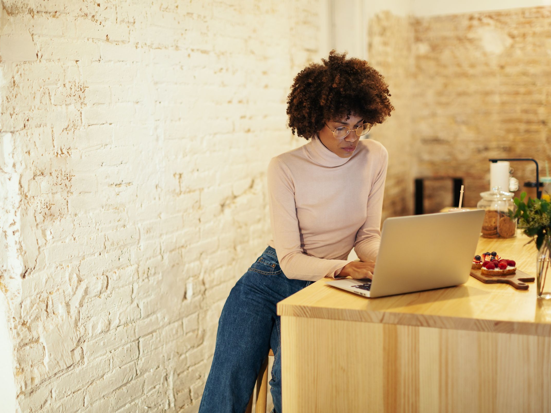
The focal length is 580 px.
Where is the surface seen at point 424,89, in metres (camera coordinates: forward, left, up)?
(5.49, -1.41, 1.12)

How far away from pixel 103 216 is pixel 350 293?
97 centimetres

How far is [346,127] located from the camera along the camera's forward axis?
207 cm

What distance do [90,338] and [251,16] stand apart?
1804mm

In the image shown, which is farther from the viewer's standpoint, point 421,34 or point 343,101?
point 421,34

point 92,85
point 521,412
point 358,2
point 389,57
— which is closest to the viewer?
point 521,412

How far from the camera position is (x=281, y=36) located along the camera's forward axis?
129 inches

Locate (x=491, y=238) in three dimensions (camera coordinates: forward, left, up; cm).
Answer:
(239, -90, -13)

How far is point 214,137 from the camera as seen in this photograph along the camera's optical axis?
2.70 metres

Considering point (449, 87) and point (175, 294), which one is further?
point (449, 87)

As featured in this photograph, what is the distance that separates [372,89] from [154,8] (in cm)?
93

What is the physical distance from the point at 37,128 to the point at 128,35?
57cm

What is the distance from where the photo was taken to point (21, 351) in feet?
5.79

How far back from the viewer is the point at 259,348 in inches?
75.6

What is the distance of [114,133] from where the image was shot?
2.11m

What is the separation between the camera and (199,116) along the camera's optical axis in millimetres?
2593

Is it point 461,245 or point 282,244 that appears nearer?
point 461,245

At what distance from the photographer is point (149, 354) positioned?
2.29m

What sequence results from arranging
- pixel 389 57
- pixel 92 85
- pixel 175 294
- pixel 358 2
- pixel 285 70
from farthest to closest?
pixel 389 57 → pixel 358 2 → pixel 285 70 → pixel 175 294 → pixel 92 85

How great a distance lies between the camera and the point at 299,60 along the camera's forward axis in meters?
3.48

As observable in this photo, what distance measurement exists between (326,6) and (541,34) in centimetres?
236

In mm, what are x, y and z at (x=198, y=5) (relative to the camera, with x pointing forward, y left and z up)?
(2561, 342, 889)

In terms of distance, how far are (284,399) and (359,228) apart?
856 mm
